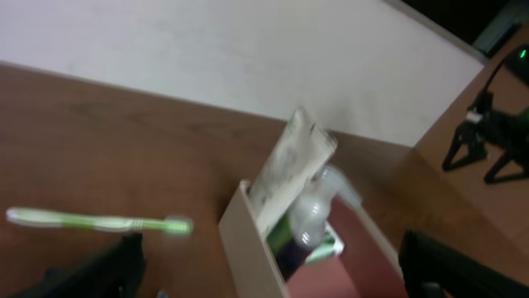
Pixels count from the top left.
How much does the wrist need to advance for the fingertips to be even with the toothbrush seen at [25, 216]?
15.3 centimetres.
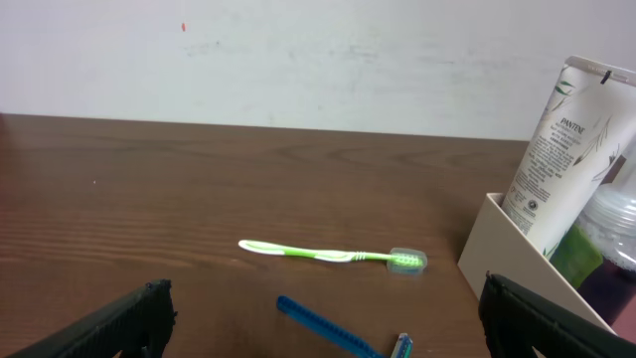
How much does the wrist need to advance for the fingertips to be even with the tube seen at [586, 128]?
13.7 centimetres.
